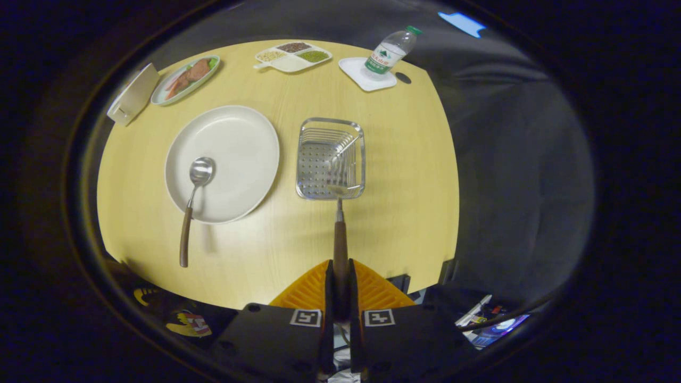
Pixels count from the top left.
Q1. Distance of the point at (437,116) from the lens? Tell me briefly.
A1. From the viewpoint of this photo, the point at (437,116) is 40.1cm away.

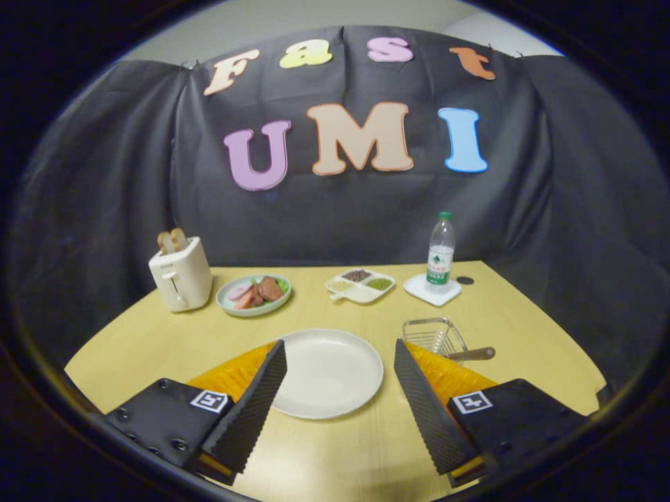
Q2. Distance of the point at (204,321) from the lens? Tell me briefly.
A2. From the viewpoint of this photo, the point at (204,321) is 46.0cm away.

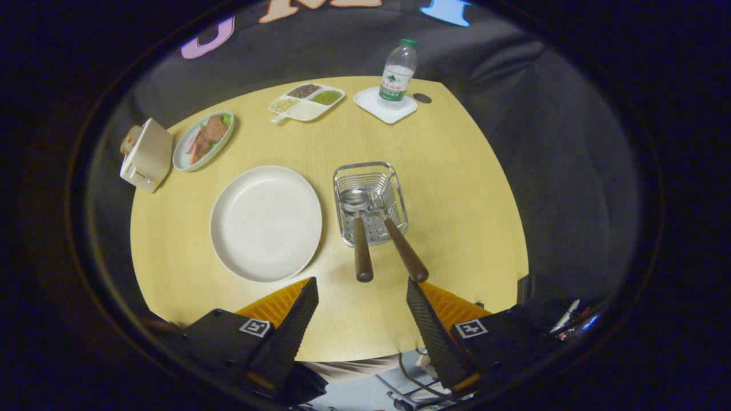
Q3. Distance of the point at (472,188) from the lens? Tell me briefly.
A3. From the viewpoint of this photo, the point at (472,188) is 35.2cm away.

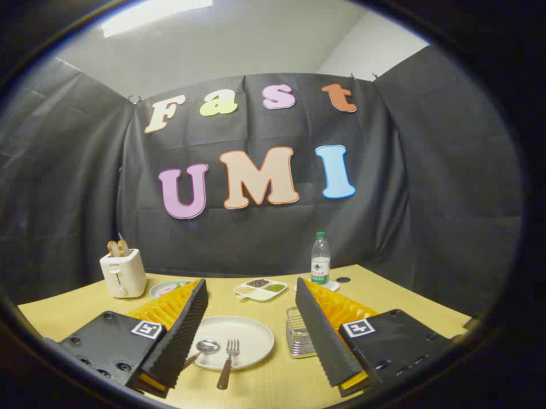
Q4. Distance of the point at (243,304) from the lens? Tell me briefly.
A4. From the viewpoint of this photo, the point at (243,304) is 47.8cm away.

